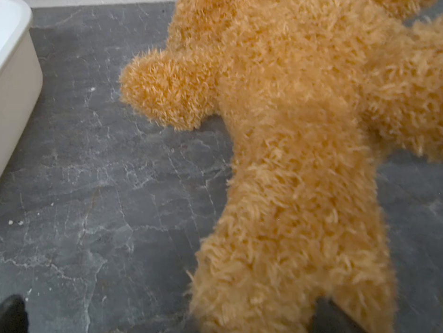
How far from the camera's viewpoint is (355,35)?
0.577 ft

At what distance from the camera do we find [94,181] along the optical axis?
0.22m

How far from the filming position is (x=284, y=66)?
173 millimetres

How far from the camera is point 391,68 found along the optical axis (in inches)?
6.10

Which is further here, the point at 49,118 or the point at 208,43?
the point at 49,118

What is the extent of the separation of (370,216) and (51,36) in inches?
14.05

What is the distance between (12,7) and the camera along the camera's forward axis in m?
0.23

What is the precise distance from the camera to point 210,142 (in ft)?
0.80

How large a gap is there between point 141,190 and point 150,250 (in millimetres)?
42

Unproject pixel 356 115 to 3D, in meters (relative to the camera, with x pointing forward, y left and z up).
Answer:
(0.160, -0.062, 0.024)

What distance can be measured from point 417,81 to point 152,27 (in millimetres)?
279

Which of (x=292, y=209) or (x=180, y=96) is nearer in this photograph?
(x=292, y=209)

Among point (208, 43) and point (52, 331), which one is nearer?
point (52, 331)

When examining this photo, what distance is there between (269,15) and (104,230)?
0.16m

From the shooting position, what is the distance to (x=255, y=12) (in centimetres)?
20.2

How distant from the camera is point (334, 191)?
114 millimetres

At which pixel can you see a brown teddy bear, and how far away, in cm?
(300, 82), 16.5 cm

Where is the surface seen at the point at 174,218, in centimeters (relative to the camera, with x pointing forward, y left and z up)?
(20.8, 3.3, -3.1)
